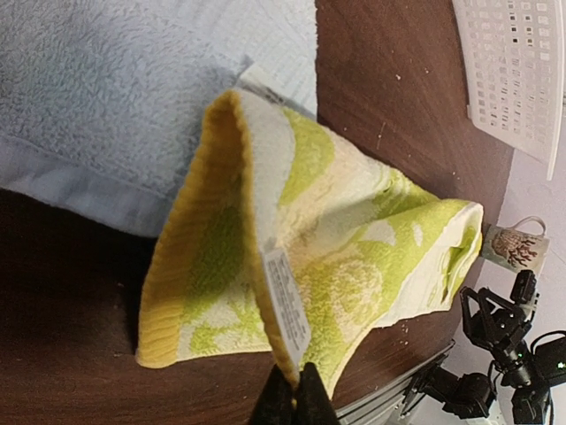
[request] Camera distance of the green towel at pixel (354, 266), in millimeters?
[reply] about 123 millimeters
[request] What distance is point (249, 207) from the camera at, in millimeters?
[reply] about 74 millimeters
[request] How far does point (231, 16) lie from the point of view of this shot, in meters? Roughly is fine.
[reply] about 0.07 meters
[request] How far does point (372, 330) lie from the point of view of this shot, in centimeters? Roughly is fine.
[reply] about 25 centimeters
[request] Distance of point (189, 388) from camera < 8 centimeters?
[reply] nope
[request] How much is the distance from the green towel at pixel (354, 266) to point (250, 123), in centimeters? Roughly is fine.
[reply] about 8 centimeters
